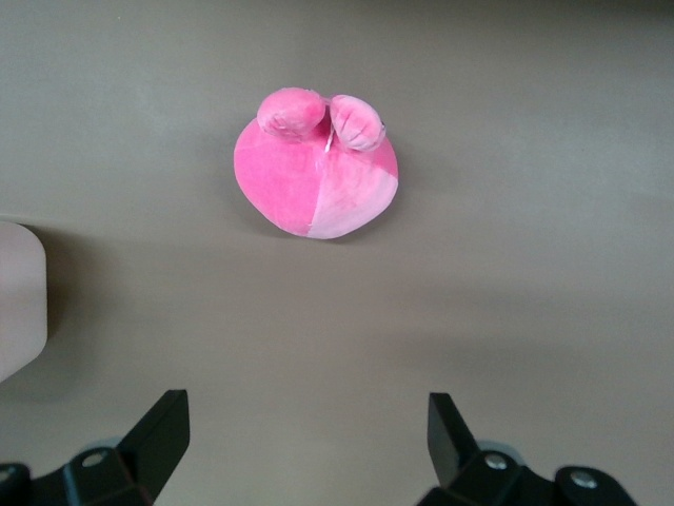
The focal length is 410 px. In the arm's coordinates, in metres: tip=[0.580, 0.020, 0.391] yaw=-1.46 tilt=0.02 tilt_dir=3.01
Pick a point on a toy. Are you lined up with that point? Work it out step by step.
Toy: at (317, 166)
Where the gripper would land: (330, 259)
Offset right in the image ≈ -0.009 m
Offset up in the image ≈ 0.113 m
Image right, in the arm's axes = (cos(yaw), sin(yaw)) = (cos(-1.46), sin(-1.46)) = (0.111, -0.994)
Image up, in the arm's axes = (-sin(yaw), cos(yaw)) = (0.994, 0.111)
Move = offset right × image right + offset up × image up = -0.009 × (0.111, -0.994) + 0.113 × (0.994, 0.111) = (0.111, 0.021) m
New position = tip + move = (0.580, 0.020) + (0.111, 0.021) = (0.691, 0.041) m
Length of the move = √(0.111² + 0.021²) = 0.113 m
Lined up (within 0.02 m)? 0.113 ≥ 0.02, so no
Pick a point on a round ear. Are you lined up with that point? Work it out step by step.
Round ear: at (291, 111)
Where the gripper would land: (330, 259)
Offset right in the image ≈ -0.027 m
Offset up in the image ≈ 0.153 m
Image right, in the arm's axes = (cos(yaw), sin(yaw)) = (cos(-1.46), sin(-1.46)) = (0.111, -0.994)
Image up, in the arm's axes = (-sin(yaw), cos(yaw)) = (0.994, 0.111)
Move = offset right × image right + offset up × image up = -0.027 × (0.111, -0.994) + 0.153 × (0.994, 0.111) = (0.149, 0.044) m
New position = tip + move = (0.580, 0.020) + (0.149, 0.044) = (0.729, 0.064) m
Length of the move = √(0.149² + 0.044²) = 0.155 m
Lined up (within 0.02 m)? 0.155 ≥ 0.02, so no
